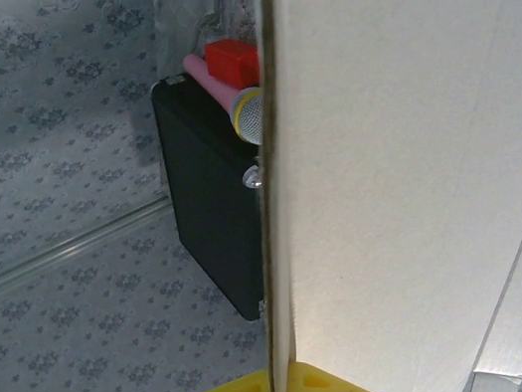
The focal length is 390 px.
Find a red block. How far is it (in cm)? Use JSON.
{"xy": [232, 61], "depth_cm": 35.6}
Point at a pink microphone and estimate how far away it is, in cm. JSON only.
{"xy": [239, 105], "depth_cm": 35.1}
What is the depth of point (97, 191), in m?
0.730
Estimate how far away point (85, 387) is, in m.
0.688
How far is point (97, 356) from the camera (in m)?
0.716
